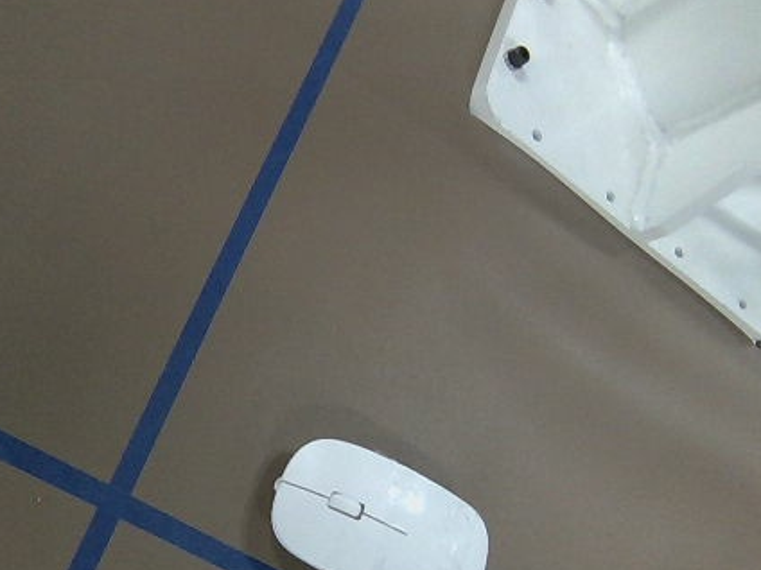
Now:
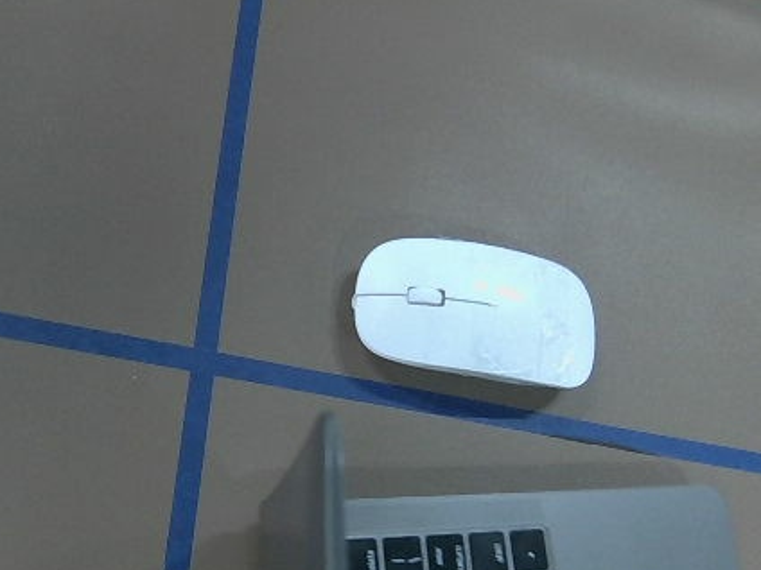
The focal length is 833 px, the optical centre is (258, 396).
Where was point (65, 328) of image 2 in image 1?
out of view
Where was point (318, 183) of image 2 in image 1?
[280, 356]
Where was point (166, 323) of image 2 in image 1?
[89, 452]
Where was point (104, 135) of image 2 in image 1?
[92, 243]
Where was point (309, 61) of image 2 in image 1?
[309, 236]
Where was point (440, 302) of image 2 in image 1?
[357, 515]
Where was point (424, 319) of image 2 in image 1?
[337, 527]
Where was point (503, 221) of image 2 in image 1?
[434, 444]
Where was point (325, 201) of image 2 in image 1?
[281, 375]
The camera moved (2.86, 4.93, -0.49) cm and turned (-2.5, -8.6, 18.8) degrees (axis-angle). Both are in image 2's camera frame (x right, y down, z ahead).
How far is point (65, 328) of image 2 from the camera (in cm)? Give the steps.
Match in image 1: out of view, so can't triangulate
Depth ≈ 32.6 cm
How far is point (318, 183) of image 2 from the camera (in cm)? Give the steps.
Match in image 1: (280, 356)
Lens distortion: small
With the camera's turn undone = (280, 356) rotated by (2.5, 8.6, -18.8) degrees = (384, 294)
Parallax in y = 294 - 183 = 111 px
Pixels from centre = 294 - 396 = -102 px
Depth = (focal length · move down - pixels from centre · move ahead) / parallax = (833 · 4.93 - (-102) · (-0.49)) / 111 = (4106.69 - 49.98) / 111 = 4056.71 / 111 = 36.5 cm
